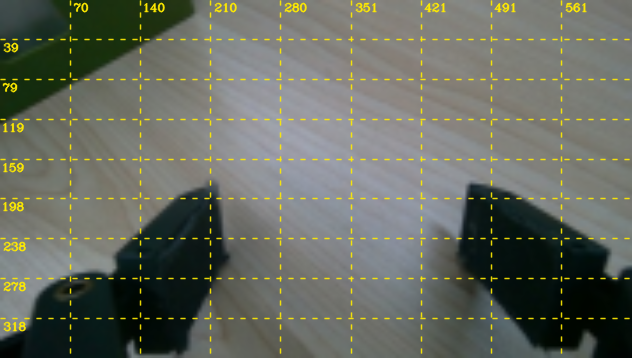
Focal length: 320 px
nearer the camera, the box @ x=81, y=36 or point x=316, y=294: point x=316, y=294
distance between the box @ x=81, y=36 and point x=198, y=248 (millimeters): 172
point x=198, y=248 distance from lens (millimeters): 85
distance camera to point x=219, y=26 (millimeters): 216
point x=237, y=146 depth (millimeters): 169
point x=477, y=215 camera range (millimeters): 96
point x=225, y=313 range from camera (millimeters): 130
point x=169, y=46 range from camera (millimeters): 207
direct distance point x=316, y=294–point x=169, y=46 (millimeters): 179
